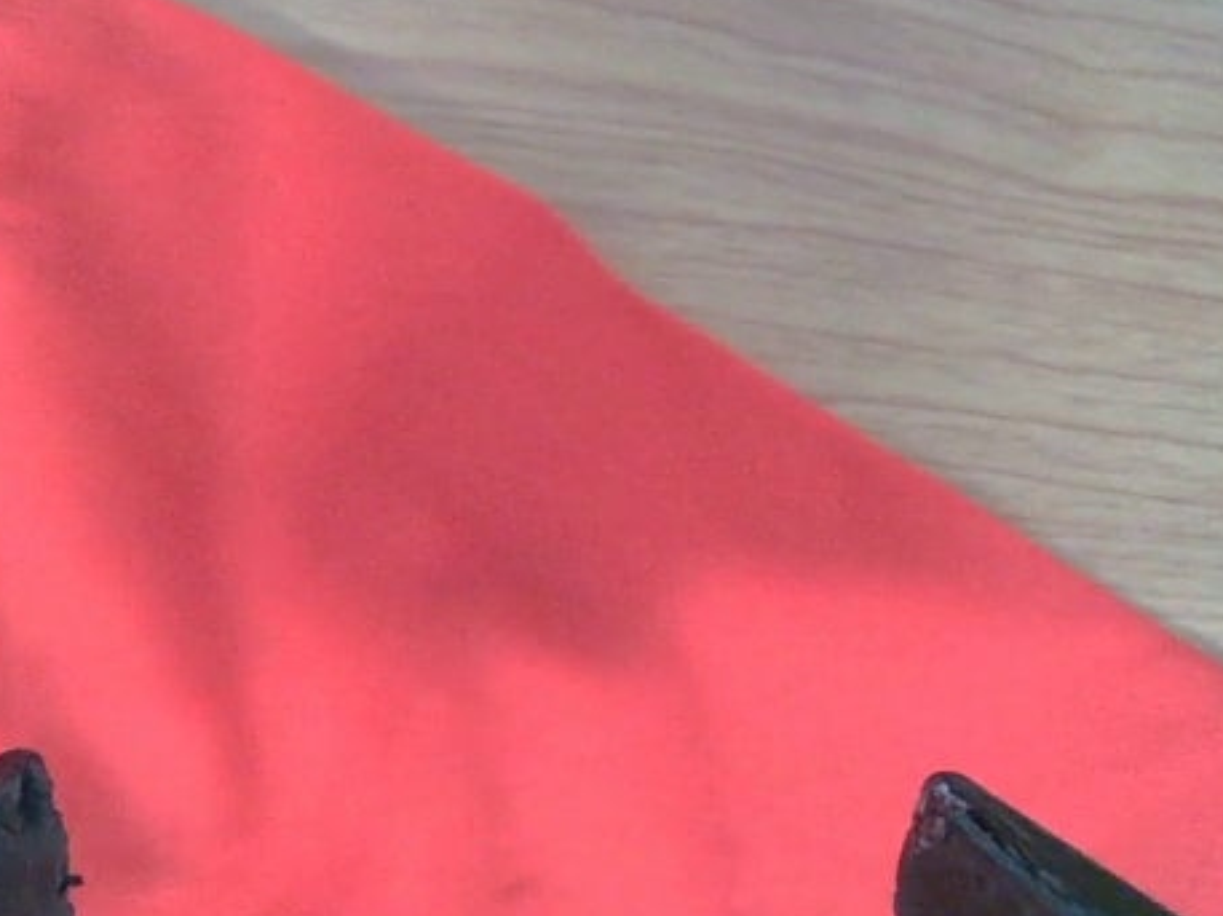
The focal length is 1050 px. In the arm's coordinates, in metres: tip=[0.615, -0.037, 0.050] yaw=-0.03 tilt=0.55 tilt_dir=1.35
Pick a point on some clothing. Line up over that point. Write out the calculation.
Clothing: at (493, 673)
Going straight down, the gripper lands at: (459, 727)
Error right in the picture ≈ 0.005 m
Error up in the picture ≈ 0.006 m
Picture right, in the arm's axes = (cos(yaw), sin(yaw)) = (cos(-0.03), sin(-0.03)) = (1.000, -0.030)
Picture up, in the arm's axes = (-sin(yaw), cos(yaw)) = (0.030, 1.000)
Move = error right × picture right + error up × picture up = 0.005 × (1.000, -0.030) + 0.006 × (0.030, 1.000) = (0.005, 0.006) m
New position = tip + move = (0.615, -0.037) + (0.005, 0.006) = (0.620, -0.031) m
Distance to move = √(0.005² + 0.006²) = 0.008 m
Lined up already (within 0.02 m)? 0.008 < 0.02, so yes
